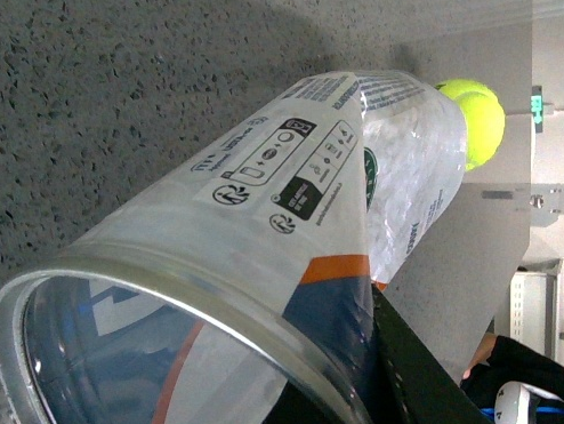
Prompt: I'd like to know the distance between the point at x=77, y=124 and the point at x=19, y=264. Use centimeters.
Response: 4.1 centimeters.

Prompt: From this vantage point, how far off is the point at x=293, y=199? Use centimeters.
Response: 8.7 centimeters.

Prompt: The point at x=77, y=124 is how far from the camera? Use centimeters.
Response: 13.0 centimeters.

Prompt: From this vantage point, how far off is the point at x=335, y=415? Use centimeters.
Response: 6.3 centimeters.

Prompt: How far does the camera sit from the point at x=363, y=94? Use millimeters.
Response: 151 millimeters.

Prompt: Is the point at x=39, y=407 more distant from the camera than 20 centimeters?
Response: No.

